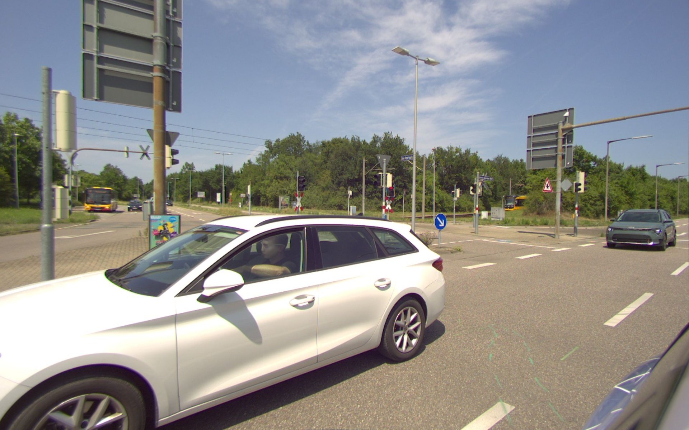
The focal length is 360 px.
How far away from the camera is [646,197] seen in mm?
58300

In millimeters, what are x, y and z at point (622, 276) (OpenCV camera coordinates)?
(6358, 1417, 8024)

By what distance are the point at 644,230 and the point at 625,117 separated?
5.96 meters

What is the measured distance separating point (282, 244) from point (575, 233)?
23.0 m

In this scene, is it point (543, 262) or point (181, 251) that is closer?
point (181, 251)

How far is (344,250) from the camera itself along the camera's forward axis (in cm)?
440

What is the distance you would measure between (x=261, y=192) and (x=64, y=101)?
7221 cm

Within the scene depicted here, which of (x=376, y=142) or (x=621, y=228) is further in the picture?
(x=376, y=142)

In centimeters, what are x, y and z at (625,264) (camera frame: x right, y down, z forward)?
(770, 140, 960)

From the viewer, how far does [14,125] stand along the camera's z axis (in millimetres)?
37501

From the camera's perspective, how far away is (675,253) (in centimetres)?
1193

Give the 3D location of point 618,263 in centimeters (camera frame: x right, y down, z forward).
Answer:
(764, 140, 977)

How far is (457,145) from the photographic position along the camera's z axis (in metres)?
75.9

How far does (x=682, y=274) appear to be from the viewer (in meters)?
8.28

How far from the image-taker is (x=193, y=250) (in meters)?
3.56

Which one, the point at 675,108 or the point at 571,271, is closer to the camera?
the point at 571,271

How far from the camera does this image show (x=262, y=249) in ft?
12.9

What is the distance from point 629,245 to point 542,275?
395 inches

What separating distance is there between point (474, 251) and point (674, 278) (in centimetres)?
549

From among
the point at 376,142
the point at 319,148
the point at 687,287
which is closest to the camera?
the point at 687,287

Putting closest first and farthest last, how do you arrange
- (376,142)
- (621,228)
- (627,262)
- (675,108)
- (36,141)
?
(627,262)
(621,228)
(675,108)
(36,141)
(376,142)

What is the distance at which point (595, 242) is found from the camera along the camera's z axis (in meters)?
16.1

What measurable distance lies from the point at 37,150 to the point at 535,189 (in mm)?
59263
